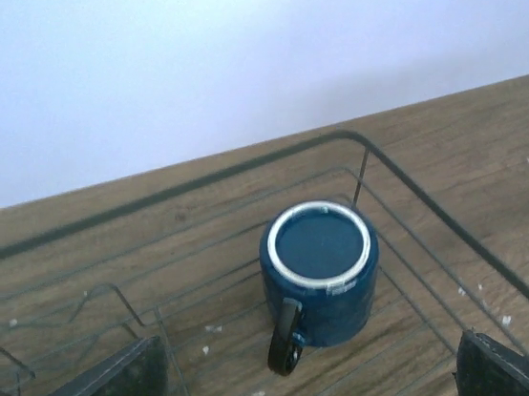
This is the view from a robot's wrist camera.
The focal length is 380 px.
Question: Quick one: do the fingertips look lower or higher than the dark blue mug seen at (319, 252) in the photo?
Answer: lower

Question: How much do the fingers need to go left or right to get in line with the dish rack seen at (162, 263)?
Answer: left 148 millimetres

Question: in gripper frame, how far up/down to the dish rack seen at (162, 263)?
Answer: down 125 millimetres

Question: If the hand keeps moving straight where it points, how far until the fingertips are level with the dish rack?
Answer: 251 millimetres

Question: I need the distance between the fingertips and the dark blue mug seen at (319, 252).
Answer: 159 millimetres

